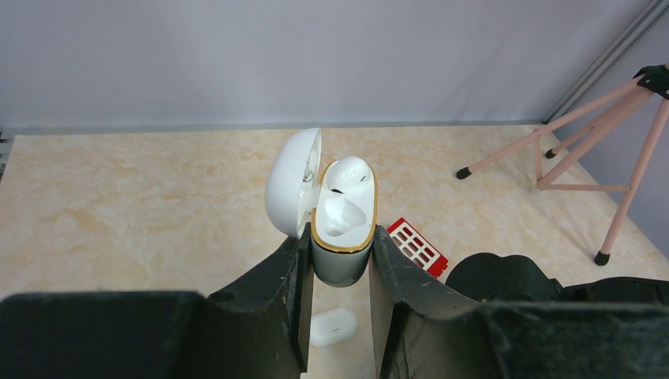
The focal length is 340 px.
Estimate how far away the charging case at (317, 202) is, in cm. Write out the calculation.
True size: about 4.2 cm
Opposite edges: (272, 168), (371, 243)
Apparent size = sqrt((371 - 272)^2 + (243 - 168)^2) = 124 px
Depth = focal length * true size / apparent size = 340 * 4.2 / 124 = 11.5 cm
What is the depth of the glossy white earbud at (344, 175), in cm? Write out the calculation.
True size: about 1.7 cm
Opposite edges: (327, 181), (369, 169)
Apparent size = sqrt((369 - 327)^2 + (181 - 169)^2) = 44 px
Depth = focal length * true size / apparent size = 340 * 1.7 / 44 = 13.1 cm
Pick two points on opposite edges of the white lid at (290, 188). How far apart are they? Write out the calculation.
True size: about 3.7 cm
Opposite edges: (282, 231), (301, 131)
Apparent size = sqrt((301 - 282)^2 + (231 - 131)^2) = 102 px
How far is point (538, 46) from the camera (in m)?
0.729
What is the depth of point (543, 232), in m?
0.644
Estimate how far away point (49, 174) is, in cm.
46.8
